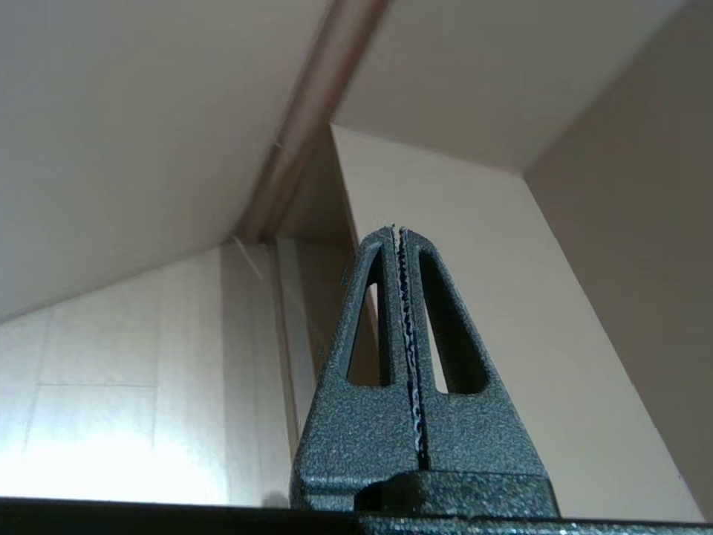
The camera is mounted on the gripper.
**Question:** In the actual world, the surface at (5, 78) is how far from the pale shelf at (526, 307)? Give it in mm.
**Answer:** 766 millimetres

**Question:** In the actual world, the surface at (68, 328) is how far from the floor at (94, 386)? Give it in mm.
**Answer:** 121 millimetres

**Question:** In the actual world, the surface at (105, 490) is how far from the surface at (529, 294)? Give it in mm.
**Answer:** 757 millimetres

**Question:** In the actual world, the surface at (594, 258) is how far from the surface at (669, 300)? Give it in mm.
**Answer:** 150 millimetres

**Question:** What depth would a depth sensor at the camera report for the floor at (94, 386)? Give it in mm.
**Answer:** 825 millimetres

